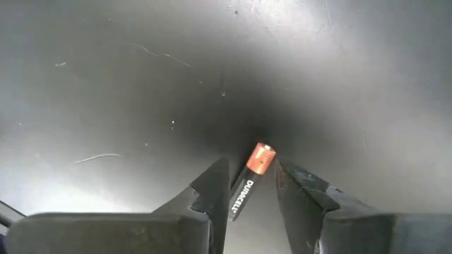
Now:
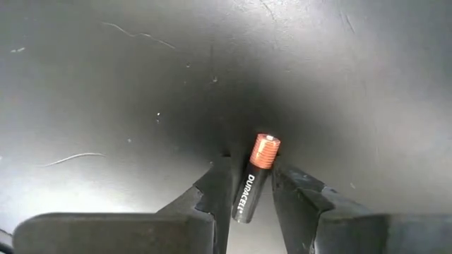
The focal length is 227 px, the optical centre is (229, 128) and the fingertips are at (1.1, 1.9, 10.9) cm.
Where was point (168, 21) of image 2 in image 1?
[186, 45]
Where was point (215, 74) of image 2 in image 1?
[223, 89]
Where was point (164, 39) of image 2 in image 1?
[181, 59]
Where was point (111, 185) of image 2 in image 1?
[125, 183]
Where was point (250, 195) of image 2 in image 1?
[245, 197]
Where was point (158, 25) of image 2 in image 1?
[177, 46]
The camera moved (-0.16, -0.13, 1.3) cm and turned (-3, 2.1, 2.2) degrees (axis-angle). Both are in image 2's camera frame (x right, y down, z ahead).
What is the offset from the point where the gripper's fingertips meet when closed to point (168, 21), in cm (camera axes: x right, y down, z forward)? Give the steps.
Match in image 1: (186, 45)
Lens distortion: small
With the camera's turn undone = (186, 45) rotated by (3, -2.1, -2.2) degrees = (173, 32)
Parallax in y = 32 − 21 = 11 px
Pixels from centre = 32 − 128 = -96 px
Depth = (focal length × move down − pixels from centre × move ahead) ÷ parallax = (227 × (-0.13) − (-96) × 1.3) ÷ 11 = (-29.51 − (-124.8)) ÷ 11 = 95.29 ÷ 11 = 8.7 cm
Right of the camera = (x − centre x) × depth ÷ focal length = (168 − 229) × 8.7 ÷ 227 = -2.3 cm
Down from the camera = (y − centre y) × depth ÷ focal length = (21 − 128) × 8.7 ÷ 227 = -4.1 cm
Offset = (right, down, depth) − fingertips = (-2.3, -4.1, 8.7) − (1.1, 1.9, 10.9) = (-3.4, -6.0, -2.2) cm
Between the fingers? no
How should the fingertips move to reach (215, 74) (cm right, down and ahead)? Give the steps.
Match in image 1: (223, 89)
Lens distortion: small
With the camera's turn undone = (223, 89) rotated by (3, -2.1, -2.2) degrees = (213, 77)
Parallax in y = 77 − 74 = 3 px, too small to triangulate
Depth by eye ≈ 10.0 cm
Right of the camera = (x − centre x) × depth ÷ focal length = (215 − 229) × 10.0 ÷ 227 = -0.6 cm
Down from the camera = (y − centre y) × depth ÷ focal length = (74 − 128) × 10.0 ÷ 227 = -2.4 cm
Offset = (right, down, depth) − fingertips = (-0.6, -2.4, 10.0) − (1.1, 1.9, 10.9) = (-1.7, -4.3, -0.9) cm
Between the fingers? no
